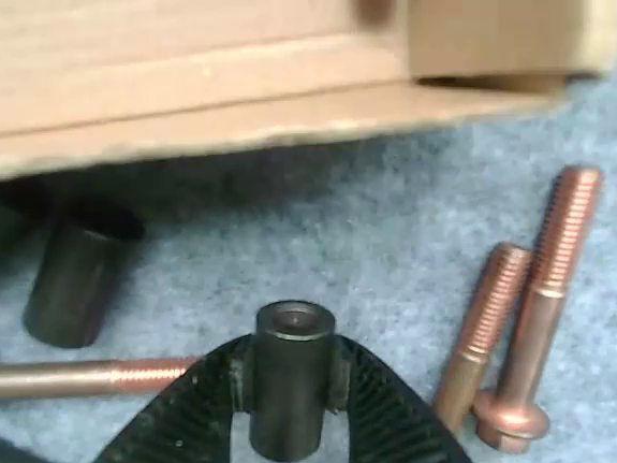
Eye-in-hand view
Teleop here, how wide is the sleeve so I can set the jaws? (in centimeters)

2.2 cm

Estimate the camera's range to the sleeve. (in centimeters)

11.2 cm

What's the physical length of the sleeve? (in centimeters)

4.0 cm

